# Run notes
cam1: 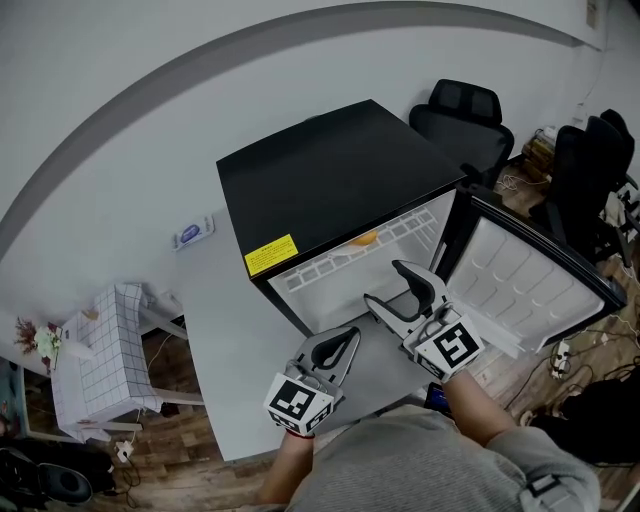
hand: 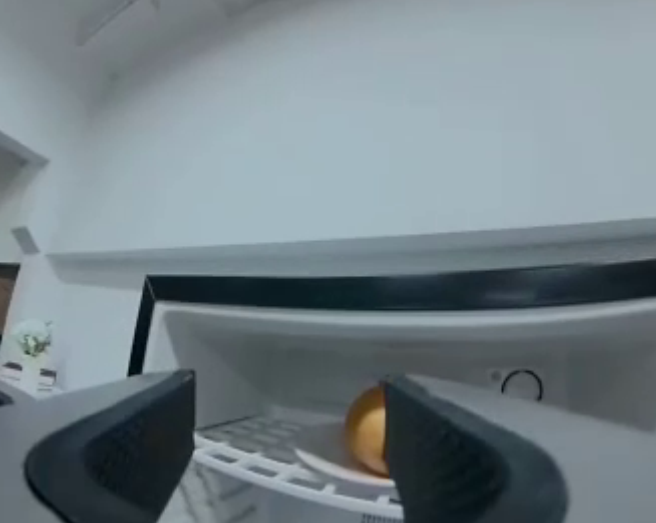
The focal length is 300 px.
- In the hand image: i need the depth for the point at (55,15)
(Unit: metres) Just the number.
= 1.46
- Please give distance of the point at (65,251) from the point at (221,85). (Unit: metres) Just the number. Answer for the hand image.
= 1.46
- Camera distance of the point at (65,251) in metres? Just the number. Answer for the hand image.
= 1.52
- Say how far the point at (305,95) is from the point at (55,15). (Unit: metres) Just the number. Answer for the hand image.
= 2.62
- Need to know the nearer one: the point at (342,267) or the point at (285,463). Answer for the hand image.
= point at (285,463)
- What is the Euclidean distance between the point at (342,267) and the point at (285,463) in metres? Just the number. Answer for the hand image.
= 0.84
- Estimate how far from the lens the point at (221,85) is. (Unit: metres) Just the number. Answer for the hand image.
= 1.43
